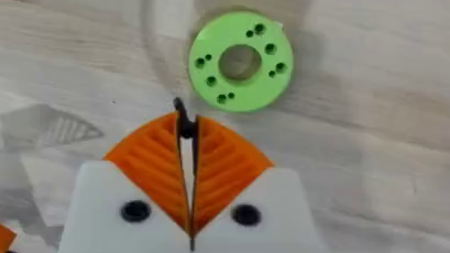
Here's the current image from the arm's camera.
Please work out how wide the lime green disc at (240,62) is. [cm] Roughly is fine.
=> 9 cm
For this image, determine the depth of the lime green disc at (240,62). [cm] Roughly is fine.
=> 36 cm
